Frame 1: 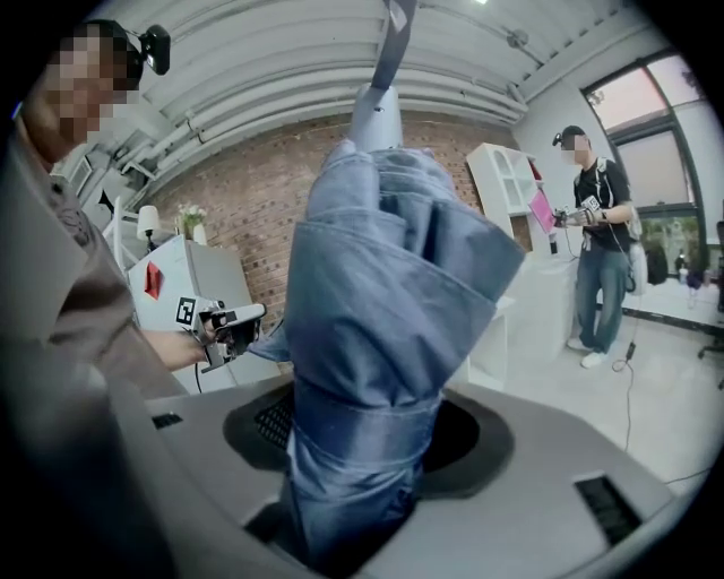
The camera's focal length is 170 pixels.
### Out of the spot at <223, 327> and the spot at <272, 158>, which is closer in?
the spot at <223, 327>

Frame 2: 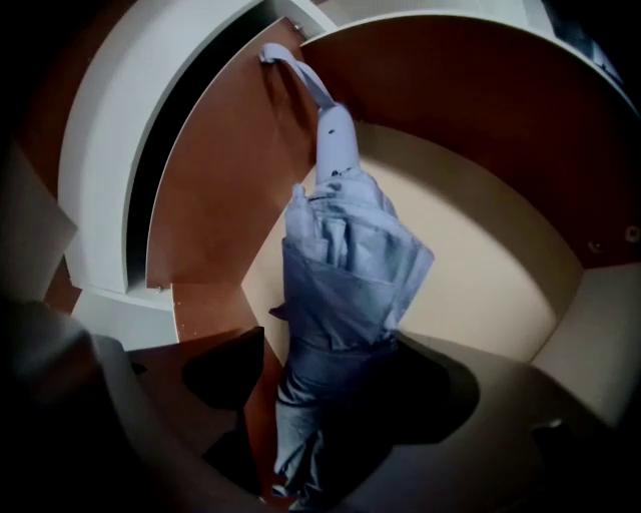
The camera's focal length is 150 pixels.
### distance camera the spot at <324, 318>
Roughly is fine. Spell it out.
nine centimetres

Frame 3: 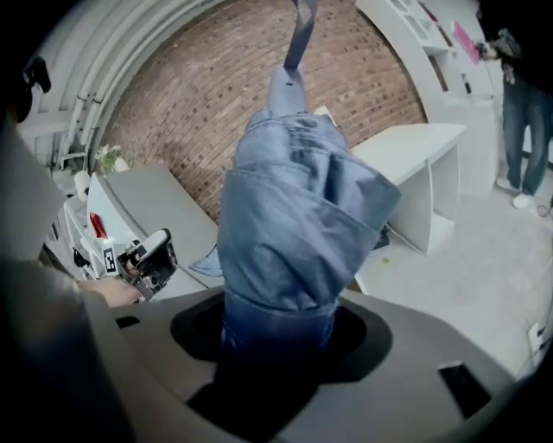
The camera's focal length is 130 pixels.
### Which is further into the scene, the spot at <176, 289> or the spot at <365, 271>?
the spot at <365, 271>

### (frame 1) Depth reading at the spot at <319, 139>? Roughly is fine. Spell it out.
one hundred thirteen centimetres

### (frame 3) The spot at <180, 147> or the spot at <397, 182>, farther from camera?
the spot at <180, 147>

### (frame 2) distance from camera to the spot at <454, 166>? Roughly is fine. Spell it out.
ten centimetres

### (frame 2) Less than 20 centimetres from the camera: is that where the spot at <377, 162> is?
yes

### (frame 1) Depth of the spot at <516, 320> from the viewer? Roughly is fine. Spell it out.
one hundred five centimetres

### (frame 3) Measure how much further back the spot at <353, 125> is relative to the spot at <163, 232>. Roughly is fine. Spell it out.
fifty-three centimetres

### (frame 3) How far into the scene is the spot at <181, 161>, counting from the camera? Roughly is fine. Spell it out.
eighty-two centimetres

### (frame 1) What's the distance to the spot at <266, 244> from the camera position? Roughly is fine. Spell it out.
one hundred sixteen centimetres

